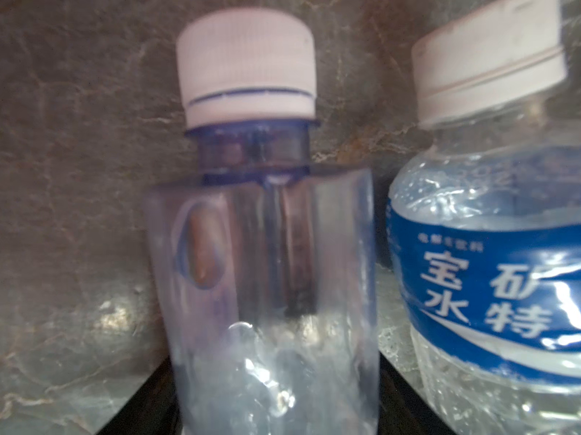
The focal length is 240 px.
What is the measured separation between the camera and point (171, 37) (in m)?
0.075

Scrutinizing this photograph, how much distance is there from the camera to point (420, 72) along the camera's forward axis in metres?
0.070

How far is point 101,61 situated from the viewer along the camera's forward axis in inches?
2.79

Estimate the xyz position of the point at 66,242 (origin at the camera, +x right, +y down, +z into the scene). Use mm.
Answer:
(-75, 8, 76)

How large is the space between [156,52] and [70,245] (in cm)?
6.6

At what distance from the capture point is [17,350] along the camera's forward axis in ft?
0.255

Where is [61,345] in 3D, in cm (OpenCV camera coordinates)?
(-8.1, 4.2, 8.1)

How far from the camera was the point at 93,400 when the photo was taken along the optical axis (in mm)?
88

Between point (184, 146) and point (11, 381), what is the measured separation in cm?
9.7

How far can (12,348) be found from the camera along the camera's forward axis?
0.077 m

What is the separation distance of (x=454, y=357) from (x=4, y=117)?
15.1 centimetres

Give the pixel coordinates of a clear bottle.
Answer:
(260, 233)

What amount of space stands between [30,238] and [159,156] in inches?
1.87

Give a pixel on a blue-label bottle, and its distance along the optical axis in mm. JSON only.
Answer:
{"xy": [494, 264], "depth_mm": 61}

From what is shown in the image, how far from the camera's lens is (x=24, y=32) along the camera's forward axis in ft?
0.211

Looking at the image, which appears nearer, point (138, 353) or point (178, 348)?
point (178, 348)

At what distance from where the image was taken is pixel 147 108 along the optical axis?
77mm

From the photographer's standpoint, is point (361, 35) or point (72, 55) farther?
point (361, 35)
